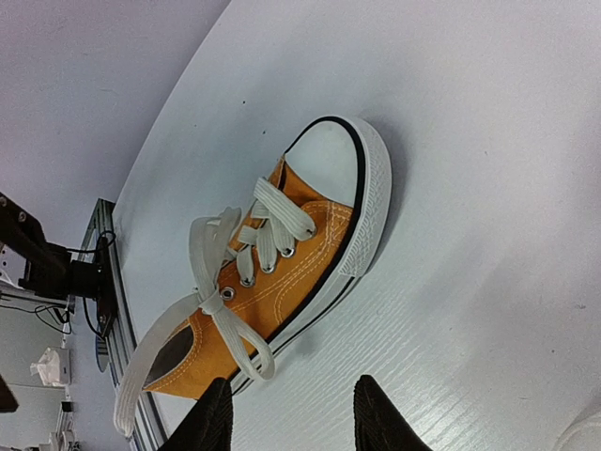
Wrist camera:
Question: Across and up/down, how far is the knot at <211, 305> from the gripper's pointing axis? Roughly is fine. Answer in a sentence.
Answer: The sideways and vertical offset from the gripper's axis to the knot at <211, 305> is 5 centimeters left and 3 centimeters down.

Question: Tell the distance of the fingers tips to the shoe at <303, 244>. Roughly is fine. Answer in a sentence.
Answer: The shoe at <303, 244> sits 9 centimeters from the gripper's fingertips.

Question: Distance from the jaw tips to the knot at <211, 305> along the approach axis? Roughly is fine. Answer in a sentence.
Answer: The along-axis distance from the fingertips to the knot at <211, 305> works out to 8 centimeters.

